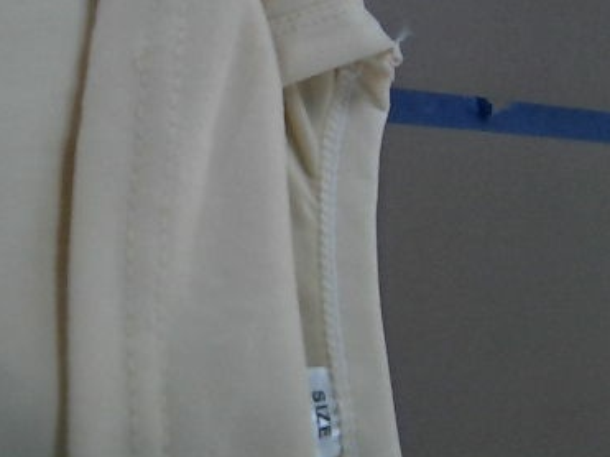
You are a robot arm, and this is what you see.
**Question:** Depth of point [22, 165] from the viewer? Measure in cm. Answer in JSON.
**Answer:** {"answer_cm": 14.2}

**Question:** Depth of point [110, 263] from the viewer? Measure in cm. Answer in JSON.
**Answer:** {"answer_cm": 14.6}

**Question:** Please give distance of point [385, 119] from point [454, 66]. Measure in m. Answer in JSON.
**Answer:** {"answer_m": 0.033}

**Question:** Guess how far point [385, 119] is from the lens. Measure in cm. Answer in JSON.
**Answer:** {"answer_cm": 19.9}

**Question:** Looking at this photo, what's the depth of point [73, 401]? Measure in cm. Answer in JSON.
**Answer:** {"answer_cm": 13.7}

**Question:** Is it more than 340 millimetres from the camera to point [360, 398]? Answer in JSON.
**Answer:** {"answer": false}

